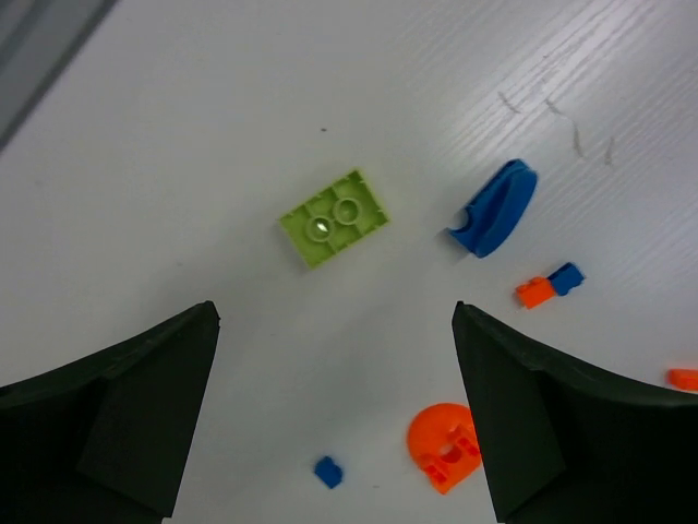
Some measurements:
**Which is the closer of the two, the point at (107, 493) or the point at (426, 111)?**
the point at (107, 493)

**Say how far the point at (407, 139) is from the point at (49, 326). In mm, please.**
around 238 mm

**Find the distance between the point at (38, 426) and the camera. In mm, please.**
around 66 mm

**Determine whether the point at (49, 326) or the point at (407, 139) is closer to the camera.**
the point at (407, 139)

